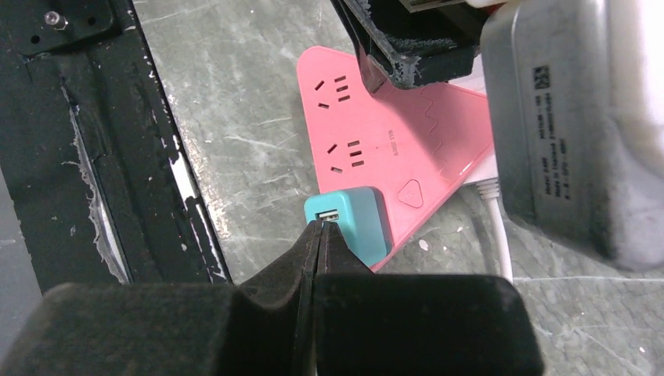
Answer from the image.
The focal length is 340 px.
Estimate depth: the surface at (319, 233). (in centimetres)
12.5 cm.

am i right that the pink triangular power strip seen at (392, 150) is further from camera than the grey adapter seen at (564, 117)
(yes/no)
Yes.

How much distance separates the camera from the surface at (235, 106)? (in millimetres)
248 mm.

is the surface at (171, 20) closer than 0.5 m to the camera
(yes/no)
Yes.

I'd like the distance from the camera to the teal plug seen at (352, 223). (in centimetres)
15.8 cm.

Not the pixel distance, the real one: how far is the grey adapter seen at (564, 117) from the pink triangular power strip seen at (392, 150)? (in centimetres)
15.6 cm.

